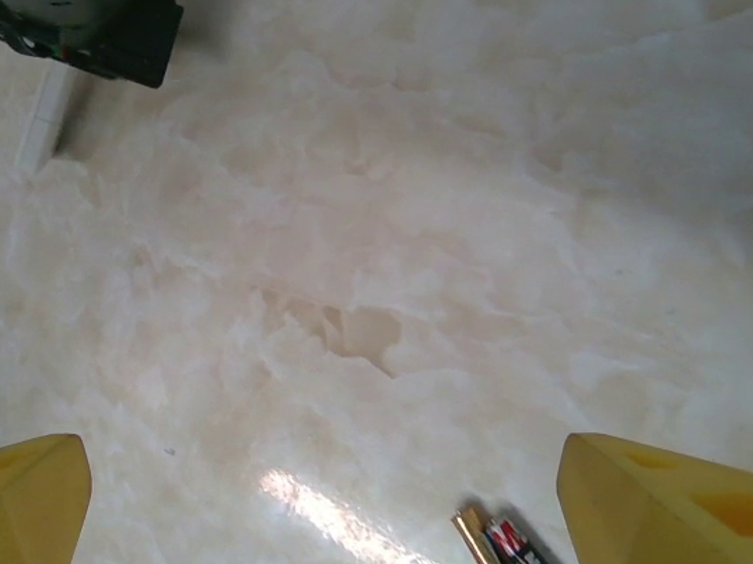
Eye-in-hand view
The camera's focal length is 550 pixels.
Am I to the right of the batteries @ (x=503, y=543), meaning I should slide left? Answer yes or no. no
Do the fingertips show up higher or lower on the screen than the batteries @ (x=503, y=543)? higher
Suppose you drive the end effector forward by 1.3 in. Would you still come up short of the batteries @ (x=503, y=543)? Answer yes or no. yes
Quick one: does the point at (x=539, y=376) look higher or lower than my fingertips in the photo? higher
